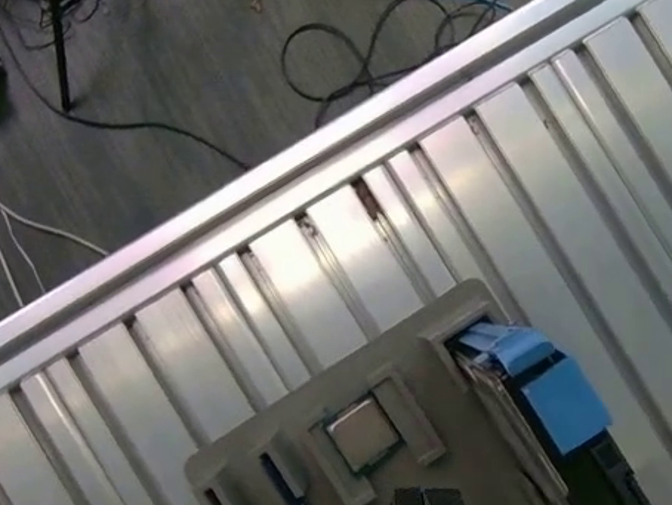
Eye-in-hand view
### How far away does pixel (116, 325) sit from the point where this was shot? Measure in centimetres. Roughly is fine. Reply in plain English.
The depth of pixel (116, 325) is 36 centimetres.

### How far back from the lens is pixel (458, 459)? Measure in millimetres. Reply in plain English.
Looking through the camera, pixel (458, 459) is about 329 millimetres away.

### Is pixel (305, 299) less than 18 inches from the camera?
Yes

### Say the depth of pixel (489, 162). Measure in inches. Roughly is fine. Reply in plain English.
In camera coordinates, pixel (489, 162) has a depth of 14 inches.

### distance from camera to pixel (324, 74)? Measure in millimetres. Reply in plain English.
Looking through the camera, pixel (324, 74) is about 1234 millimetres away.

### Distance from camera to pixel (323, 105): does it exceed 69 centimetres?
Yes

